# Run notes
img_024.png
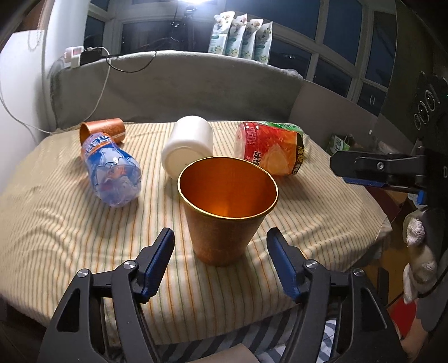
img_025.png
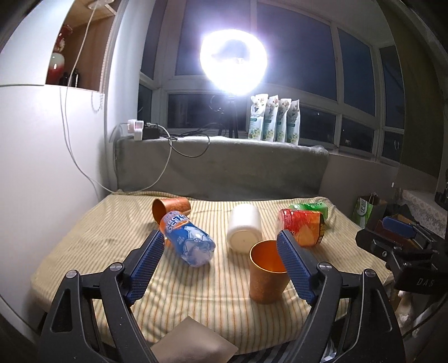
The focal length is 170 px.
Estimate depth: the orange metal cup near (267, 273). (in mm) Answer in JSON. {"result_mm": 183}
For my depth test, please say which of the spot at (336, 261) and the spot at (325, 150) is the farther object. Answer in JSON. {"result": "spot at (325, 150)"}
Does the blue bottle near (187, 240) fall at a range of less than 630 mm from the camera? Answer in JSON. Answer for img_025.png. {"result": true}
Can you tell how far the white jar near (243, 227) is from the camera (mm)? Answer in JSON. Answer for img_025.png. {"result_mm": 313}
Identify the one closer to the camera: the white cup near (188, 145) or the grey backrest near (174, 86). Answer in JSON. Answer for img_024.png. {"result": "white cup"}
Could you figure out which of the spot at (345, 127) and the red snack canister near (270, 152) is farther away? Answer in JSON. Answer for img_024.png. {"result": "spot at (345, 127)"}
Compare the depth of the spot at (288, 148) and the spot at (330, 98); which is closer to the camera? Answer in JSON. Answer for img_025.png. {"result": "spot at (288, 148)"}
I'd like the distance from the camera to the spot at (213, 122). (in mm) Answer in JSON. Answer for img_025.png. {"result_mm": 1331}
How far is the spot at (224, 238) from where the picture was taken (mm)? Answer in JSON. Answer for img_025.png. {"result_mm": 379}
